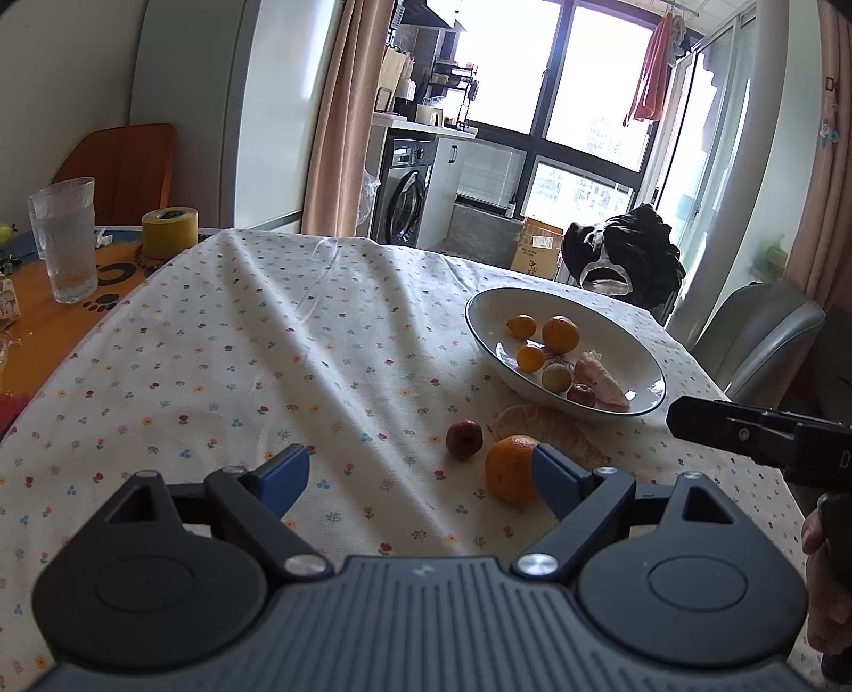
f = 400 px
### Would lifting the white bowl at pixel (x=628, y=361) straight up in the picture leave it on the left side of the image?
no

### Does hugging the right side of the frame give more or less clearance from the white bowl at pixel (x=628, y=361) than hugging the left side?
less

